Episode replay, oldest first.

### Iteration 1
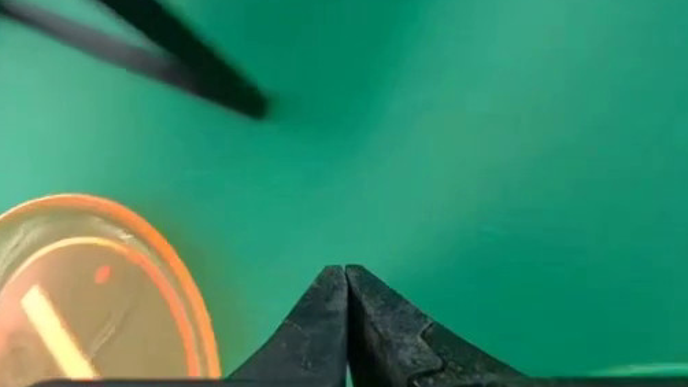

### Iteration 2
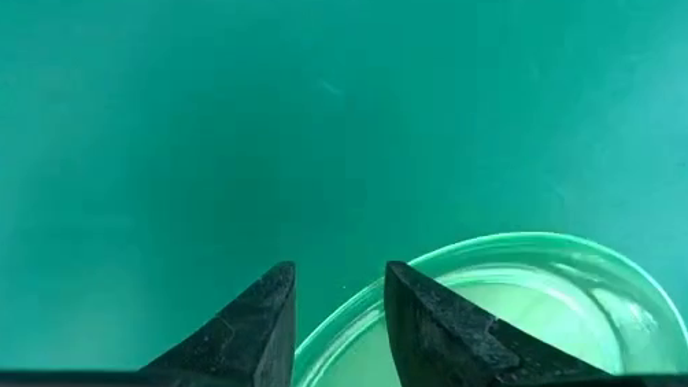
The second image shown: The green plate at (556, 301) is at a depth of 14.5 centimeters.
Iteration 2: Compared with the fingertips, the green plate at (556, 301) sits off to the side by 7.2 centimeters right.
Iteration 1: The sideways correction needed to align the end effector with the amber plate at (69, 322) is 11.9 centimeters left.
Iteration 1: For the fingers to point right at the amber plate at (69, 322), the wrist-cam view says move down.
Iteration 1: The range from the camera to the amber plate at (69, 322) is 20.2 centimeters.
